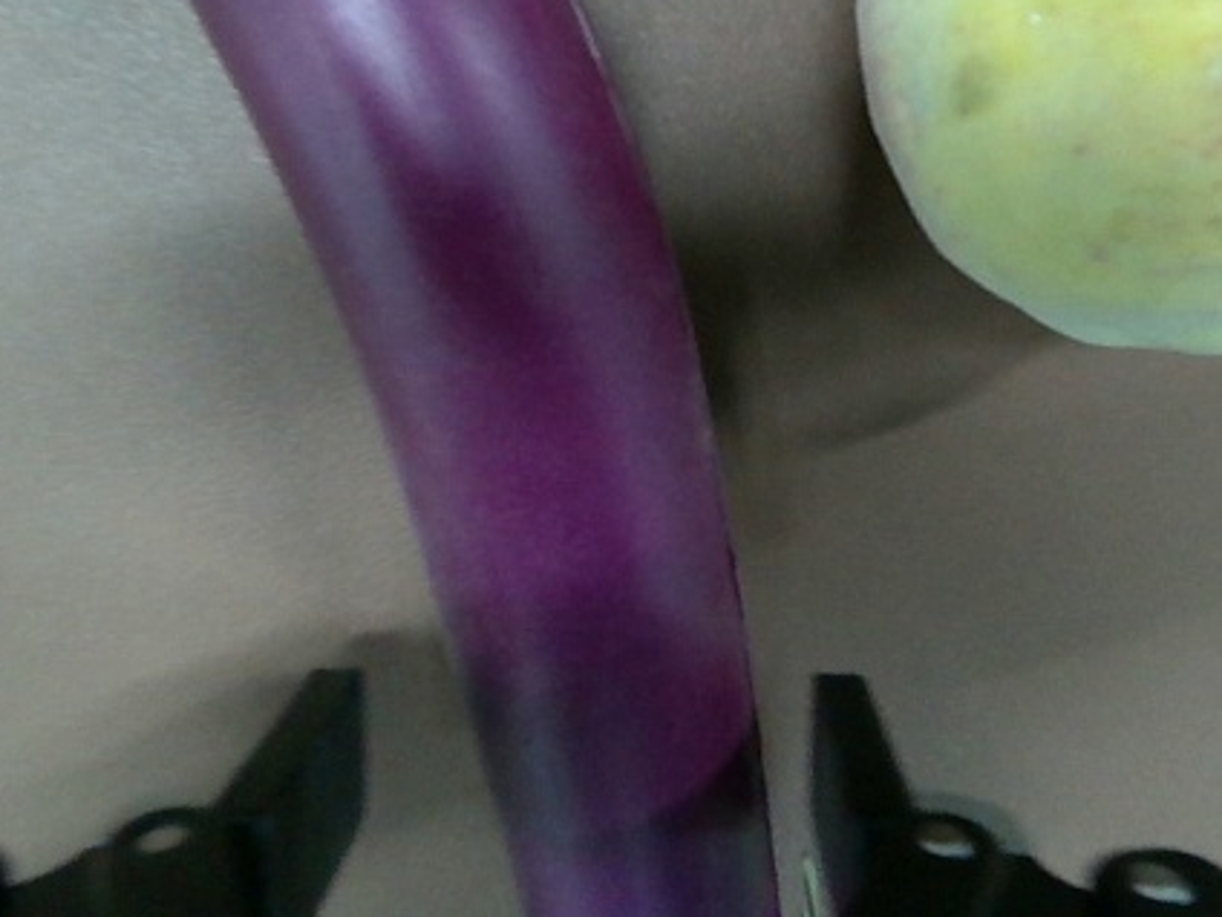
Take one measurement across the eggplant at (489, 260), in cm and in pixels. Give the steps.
Real size ≈ 3.9 cm
Edges: (342, 316), (652, 199)
Size in the image = √((652 - 342)² + (316 - 199)²) = 331 px
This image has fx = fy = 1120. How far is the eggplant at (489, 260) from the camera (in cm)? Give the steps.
Depth = focal length · real size / size in the image = 1120 · 3.9 / 331 = 13.2 cm
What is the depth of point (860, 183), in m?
0.162
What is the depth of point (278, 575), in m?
0.158
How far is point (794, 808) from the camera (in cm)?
17.7
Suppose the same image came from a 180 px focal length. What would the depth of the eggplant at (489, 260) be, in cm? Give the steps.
Depth = focal length · real size / size in the image = 180 · 3.9 / 331 = 2.1 cm
